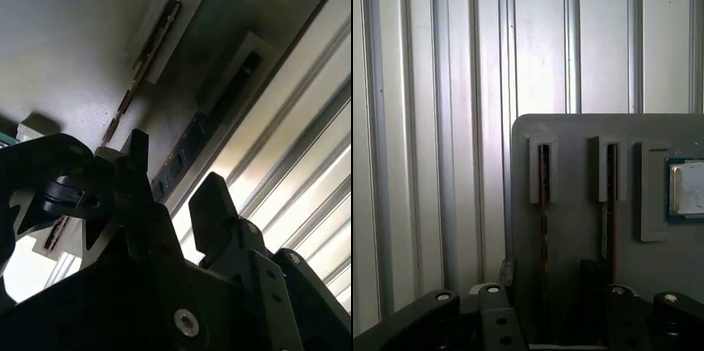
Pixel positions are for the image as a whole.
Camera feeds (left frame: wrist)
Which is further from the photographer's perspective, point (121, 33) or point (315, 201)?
point (315, 201)

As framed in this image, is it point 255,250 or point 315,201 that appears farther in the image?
point 315,201

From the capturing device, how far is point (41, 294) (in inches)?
2.50

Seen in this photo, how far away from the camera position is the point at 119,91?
0.497ft

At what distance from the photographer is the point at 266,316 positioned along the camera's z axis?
0.073m

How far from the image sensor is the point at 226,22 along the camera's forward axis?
140mm

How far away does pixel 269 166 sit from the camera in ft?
0.587

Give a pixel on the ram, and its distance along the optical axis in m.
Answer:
(204, 129), 0.140 m

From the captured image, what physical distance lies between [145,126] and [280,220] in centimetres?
10.0

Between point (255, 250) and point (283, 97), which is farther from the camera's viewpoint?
point (283, 97)

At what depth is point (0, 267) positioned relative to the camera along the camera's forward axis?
64 millimetres

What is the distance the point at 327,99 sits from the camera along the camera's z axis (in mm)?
162

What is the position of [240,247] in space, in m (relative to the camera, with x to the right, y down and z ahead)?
(0.022, 0.024, 0.107)

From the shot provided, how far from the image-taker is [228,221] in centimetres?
12.7

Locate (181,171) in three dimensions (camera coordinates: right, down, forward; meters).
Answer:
(0.003, -0.002, 0.147)

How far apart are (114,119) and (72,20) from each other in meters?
0.047

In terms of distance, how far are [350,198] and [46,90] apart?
0.576 feet

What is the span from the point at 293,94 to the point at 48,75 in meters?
0.118
